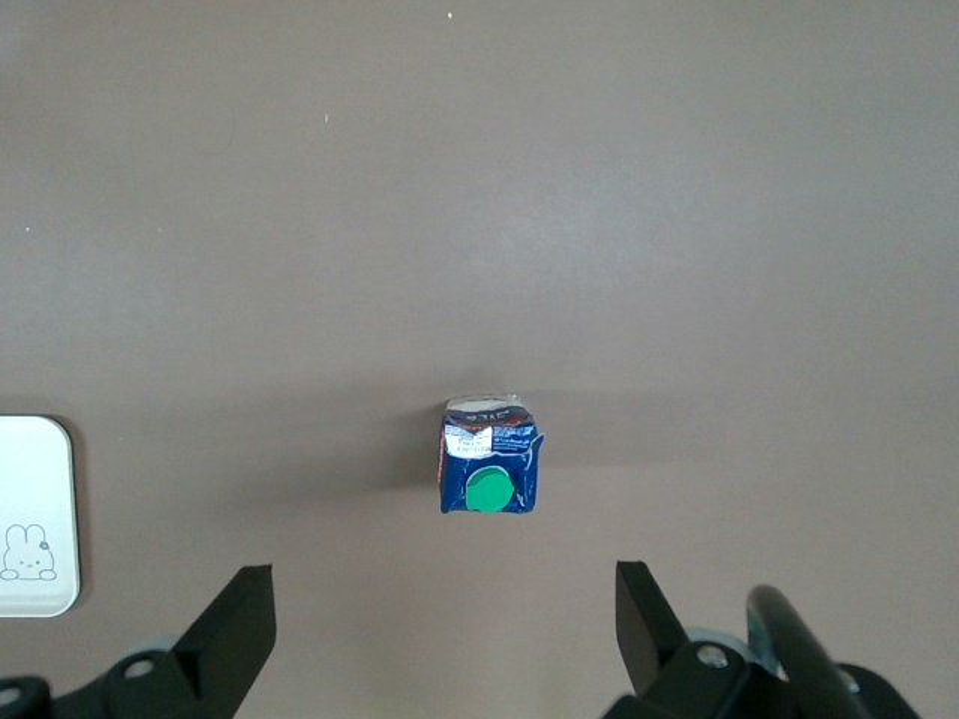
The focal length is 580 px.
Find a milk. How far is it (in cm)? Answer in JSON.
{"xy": [490, 474], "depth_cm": 40.4}
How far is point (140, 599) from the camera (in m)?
0.633
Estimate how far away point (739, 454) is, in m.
0.613
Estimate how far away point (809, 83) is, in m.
0.570
